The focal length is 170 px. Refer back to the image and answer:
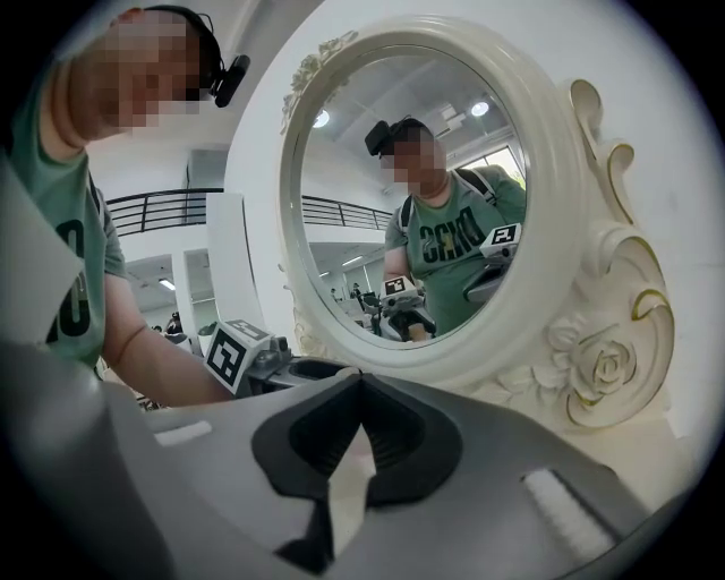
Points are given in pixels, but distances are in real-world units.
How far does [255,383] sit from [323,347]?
0.209 meters

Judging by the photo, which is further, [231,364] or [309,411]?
[231,364]

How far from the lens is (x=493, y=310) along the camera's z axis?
14.1cm

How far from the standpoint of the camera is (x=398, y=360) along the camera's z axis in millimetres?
233

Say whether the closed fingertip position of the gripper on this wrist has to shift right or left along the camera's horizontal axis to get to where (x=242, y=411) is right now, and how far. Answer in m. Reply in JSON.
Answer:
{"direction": "left", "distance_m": 0.041}

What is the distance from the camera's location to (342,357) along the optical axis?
31.2 cm

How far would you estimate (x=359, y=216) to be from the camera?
4.559 metres

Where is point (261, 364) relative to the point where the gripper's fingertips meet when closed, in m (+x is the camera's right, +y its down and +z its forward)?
(-0.113, 0.035, 0.071)

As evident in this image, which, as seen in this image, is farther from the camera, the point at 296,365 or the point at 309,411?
the point at 296,365

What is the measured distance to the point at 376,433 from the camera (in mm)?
86

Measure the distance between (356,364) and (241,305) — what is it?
0.958m

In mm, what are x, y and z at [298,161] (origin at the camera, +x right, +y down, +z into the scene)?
(-168, -340, 376)

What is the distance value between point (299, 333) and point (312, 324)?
0.316 feet

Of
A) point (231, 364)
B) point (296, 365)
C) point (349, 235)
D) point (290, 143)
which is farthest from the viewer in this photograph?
point (349, 235)

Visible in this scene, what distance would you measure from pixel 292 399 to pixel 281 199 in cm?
46.5

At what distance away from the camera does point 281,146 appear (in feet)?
1.112

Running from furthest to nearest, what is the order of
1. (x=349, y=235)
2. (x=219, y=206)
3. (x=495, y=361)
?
(x=349, y=235) → (x=219, y=206) → (x=495, y=361)

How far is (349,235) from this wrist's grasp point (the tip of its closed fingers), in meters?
4.517

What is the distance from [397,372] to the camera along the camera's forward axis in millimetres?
228

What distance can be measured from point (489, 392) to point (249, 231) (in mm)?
1263

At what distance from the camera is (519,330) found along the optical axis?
11.7cm

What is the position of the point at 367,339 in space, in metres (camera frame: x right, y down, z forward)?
(0.010, 0.091, 0.308)

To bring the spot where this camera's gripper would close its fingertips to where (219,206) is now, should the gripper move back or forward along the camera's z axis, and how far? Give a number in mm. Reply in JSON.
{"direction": "forward", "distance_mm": 769}

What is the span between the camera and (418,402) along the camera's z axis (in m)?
0.068

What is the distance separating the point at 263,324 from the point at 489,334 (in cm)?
114.5

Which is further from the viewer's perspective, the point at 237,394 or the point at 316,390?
the point at 237,394

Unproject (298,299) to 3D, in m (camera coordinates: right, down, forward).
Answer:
(-0.156, 0.024, 0.405)
